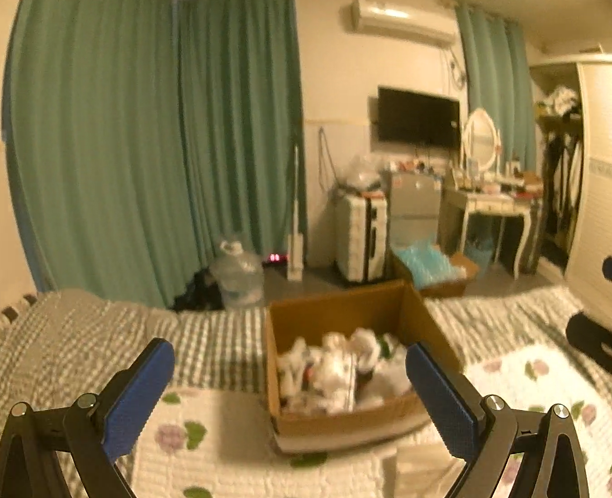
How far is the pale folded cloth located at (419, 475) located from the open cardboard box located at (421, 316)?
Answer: 21.6 cm.
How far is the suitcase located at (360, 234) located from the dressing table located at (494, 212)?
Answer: 108.5 cm.
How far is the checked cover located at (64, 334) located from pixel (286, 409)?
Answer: 51.7 cm.
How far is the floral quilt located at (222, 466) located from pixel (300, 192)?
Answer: 199.6 cm.
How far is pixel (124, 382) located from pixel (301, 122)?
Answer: 211.7 cm.
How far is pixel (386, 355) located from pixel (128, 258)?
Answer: 129.8 cm.
